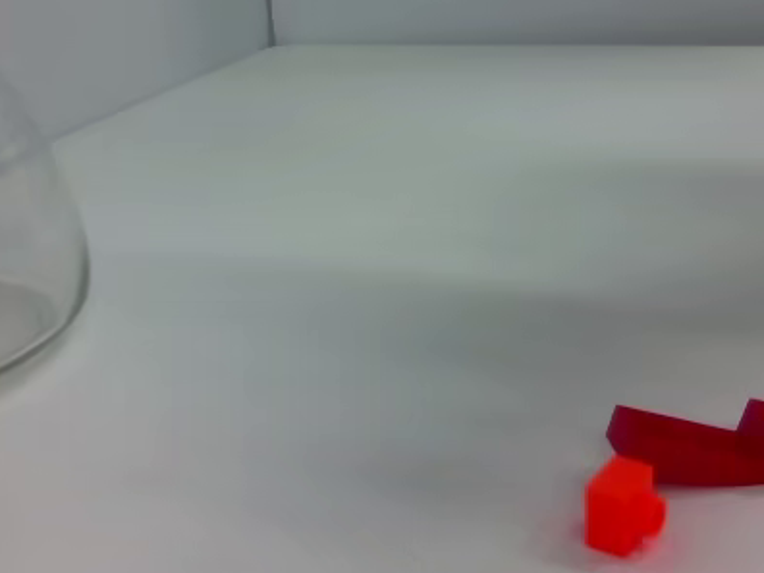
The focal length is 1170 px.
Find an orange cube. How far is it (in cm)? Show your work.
Position in the image: (624, 504)
Edge pixels: (626, 458), (626, 556)
Apparent size = 556 - 458 = 98 px
Actual size ≈ 2.2 cm
Distance = focal length · actual size / apparent size = 1170 · 2.2 / 98 = 26.3 cm
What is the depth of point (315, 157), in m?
0.58
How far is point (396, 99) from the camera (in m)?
0.67
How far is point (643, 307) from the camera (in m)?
0.38
